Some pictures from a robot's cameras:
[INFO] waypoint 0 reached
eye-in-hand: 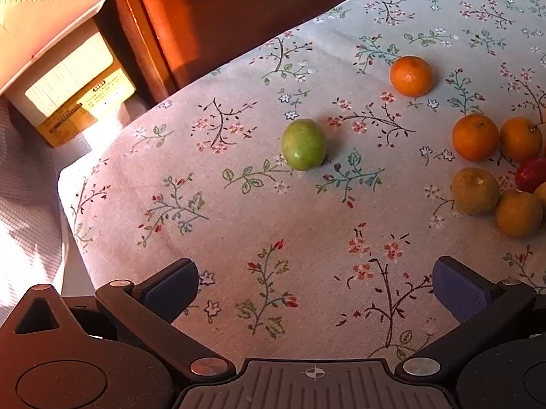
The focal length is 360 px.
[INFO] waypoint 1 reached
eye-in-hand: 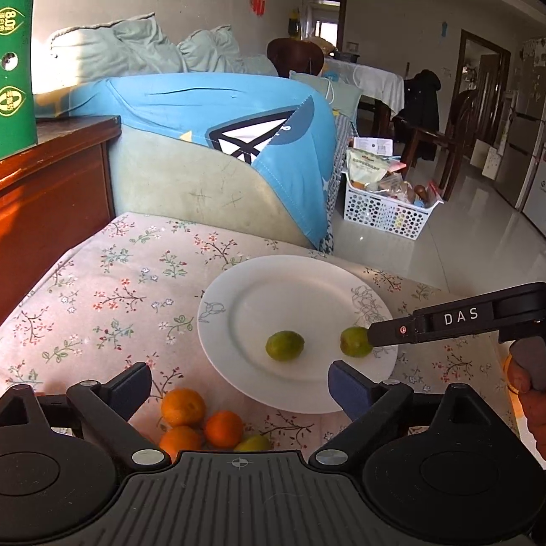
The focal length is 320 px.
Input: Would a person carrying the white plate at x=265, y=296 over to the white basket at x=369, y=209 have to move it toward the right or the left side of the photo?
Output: right
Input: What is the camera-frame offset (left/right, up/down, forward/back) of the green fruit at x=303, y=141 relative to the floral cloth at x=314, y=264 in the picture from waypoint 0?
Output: left by 0.3 inches / up by 2.6 inches / forward by 0.9 inches
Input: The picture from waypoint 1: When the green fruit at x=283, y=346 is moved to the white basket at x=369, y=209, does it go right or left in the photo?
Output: right
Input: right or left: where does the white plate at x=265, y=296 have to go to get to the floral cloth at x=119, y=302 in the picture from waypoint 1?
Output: left
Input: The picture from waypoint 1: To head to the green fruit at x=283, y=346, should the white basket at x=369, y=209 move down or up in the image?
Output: down
